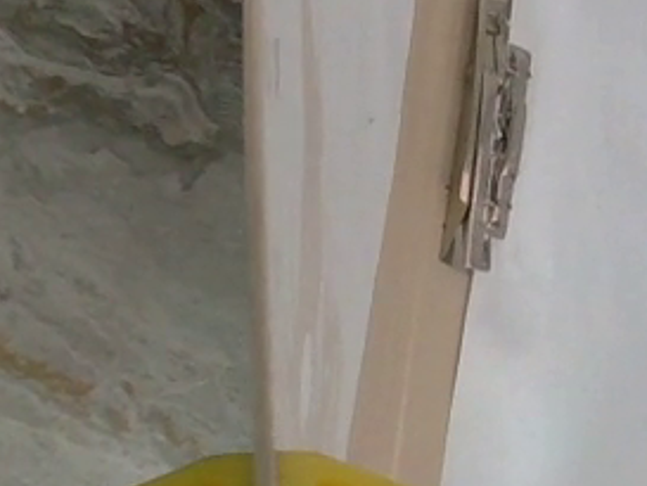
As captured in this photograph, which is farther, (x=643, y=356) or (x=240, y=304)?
(x=643, y=356)

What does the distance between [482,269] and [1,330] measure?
0.163 metres

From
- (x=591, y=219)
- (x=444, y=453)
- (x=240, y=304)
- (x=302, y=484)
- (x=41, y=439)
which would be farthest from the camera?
(x=591, y=219)

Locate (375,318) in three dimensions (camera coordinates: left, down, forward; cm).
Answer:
(-1.7, 2.4, 31.3)

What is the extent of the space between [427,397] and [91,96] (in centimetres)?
14.8

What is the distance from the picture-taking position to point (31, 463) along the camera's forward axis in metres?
0.265

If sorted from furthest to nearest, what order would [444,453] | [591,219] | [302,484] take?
[591,219] → [444,453] → [302,484]

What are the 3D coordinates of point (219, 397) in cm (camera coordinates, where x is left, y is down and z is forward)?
(3.2, 4.7, 28.9)

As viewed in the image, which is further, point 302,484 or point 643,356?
point 643,356

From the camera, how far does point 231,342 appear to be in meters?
0.292

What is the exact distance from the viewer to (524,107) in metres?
0.343

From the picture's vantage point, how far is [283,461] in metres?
0.088

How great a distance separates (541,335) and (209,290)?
124mm

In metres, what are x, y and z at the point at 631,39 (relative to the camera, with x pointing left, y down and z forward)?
(-0.120, -0.080, 0.366)

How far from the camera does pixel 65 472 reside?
0.883ft

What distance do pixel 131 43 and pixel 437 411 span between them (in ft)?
0.517

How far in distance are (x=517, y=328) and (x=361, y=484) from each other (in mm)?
261

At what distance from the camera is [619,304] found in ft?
1.169

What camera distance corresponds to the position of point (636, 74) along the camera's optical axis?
0.366m

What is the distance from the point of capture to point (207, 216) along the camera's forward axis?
29.0 cm

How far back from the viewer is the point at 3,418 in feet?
0.861

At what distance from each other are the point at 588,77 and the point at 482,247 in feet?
0.270
